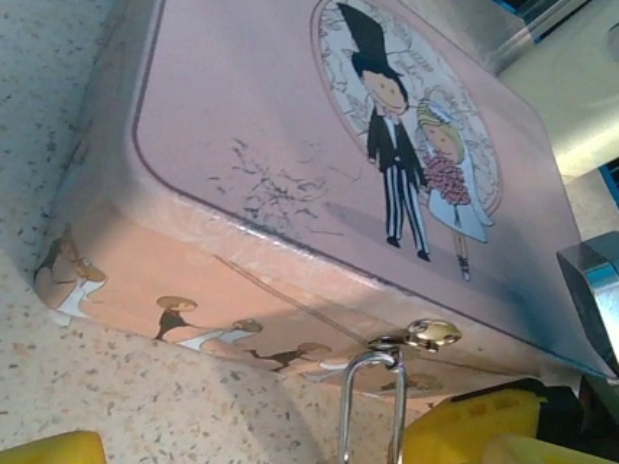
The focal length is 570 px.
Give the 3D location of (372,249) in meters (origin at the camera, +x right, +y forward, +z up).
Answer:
(0.020, 0.182, -0.006)

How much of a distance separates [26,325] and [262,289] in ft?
0.268

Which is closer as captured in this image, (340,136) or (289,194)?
(289,194)

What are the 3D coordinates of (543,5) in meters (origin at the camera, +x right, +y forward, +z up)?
(0.318, 0.792, 0.309)

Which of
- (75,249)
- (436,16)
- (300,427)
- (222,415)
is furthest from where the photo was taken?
(436,16)

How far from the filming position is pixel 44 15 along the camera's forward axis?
0.822 feet

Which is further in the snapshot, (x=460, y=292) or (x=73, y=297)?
(x=460, y=292)

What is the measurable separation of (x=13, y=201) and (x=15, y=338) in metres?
0.052

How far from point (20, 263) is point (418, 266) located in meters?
0.138

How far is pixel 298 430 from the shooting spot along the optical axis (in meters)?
0.235

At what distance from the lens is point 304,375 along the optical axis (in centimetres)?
24.4

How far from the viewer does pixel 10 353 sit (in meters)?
0.176

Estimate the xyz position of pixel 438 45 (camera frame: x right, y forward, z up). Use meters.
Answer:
(0.067, 0.298, 0.096)

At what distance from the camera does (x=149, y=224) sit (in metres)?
0.146

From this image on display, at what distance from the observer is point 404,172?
21.7 centimetres

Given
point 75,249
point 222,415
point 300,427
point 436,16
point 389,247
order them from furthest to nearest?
point 436,16 > point 300,427 > point 222,415 > point 389,247 > point 75,249

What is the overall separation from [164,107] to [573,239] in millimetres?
230

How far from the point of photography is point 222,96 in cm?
17.1

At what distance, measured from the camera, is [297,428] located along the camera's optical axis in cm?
23.5

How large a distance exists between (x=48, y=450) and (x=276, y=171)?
0.353ft

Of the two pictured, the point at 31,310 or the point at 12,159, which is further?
the point at 12,159

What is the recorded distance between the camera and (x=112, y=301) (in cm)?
18.4
